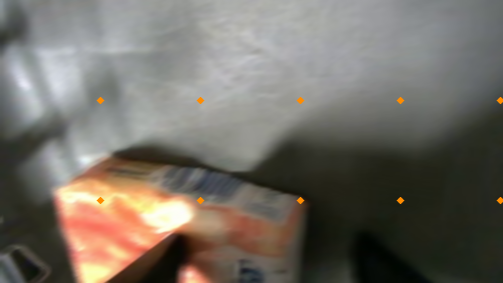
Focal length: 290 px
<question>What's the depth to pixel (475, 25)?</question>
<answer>6.0 cm.</answer>
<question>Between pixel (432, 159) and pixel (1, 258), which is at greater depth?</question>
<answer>Pixel (1, 258).</answer>
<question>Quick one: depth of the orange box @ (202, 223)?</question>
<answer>8.1 cm.</answer>
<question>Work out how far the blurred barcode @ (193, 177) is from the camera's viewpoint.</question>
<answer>9.4 cm.</answer>
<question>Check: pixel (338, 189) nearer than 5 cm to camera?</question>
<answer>No.</answer>
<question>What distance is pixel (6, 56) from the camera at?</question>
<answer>10.0 cm.</answer>
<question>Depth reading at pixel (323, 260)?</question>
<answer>9.6 cm.</answer>
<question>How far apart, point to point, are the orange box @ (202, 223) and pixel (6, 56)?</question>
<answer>8.8 cm.</answer>
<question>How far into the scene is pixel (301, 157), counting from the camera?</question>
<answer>8.5 cm.</answer>
